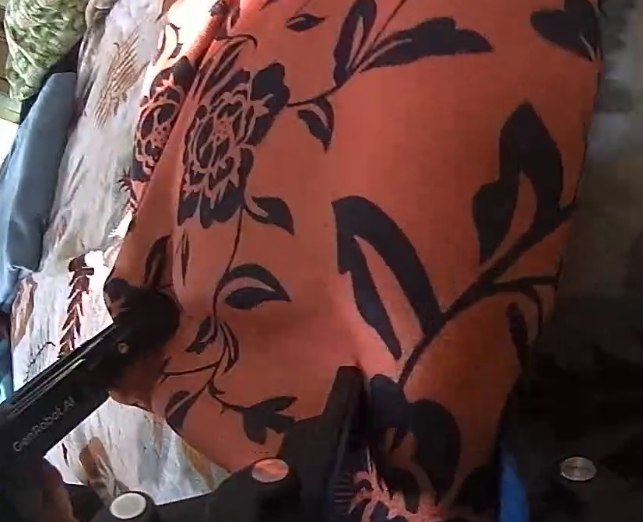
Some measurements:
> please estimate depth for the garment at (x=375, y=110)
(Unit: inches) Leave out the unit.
4.5
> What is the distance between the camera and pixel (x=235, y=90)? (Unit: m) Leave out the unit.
0.177
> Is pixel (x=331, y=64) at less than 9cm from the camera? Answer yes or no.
No
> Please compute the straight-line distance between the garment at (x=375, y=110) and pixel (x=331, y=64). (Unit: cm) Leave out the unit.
3.4
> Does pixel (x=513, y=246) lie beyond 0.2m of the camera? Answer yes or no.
No
